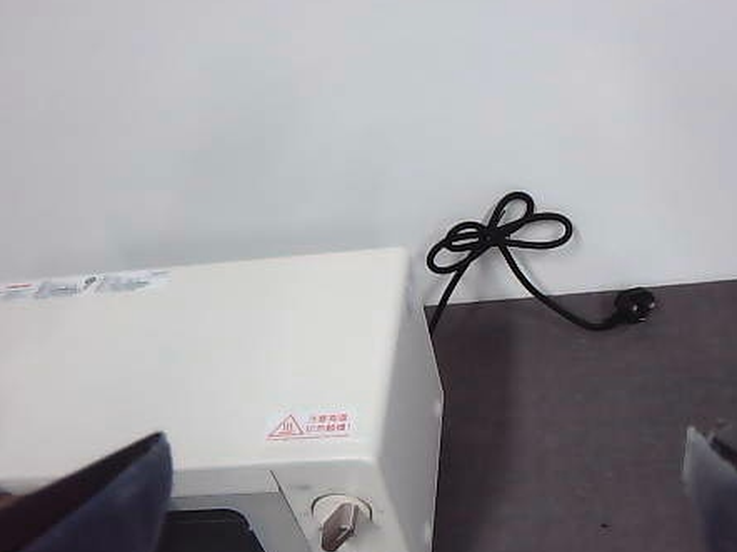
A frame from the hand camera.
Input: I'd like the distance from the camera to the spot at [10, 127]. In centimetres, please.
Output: 76.9 centimetres.
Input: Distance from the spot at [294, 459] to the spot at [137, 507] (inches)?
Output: 12.9 inches.
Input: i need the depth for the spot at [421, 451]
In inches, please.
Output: 22.1 inches.
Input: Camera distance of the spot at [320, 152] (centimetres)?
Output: 74.1 centimetres.
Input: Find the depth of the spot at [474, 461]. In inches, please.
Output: 25.8 inches.
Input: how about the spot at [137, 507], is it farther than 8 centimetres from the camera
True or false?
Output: True.
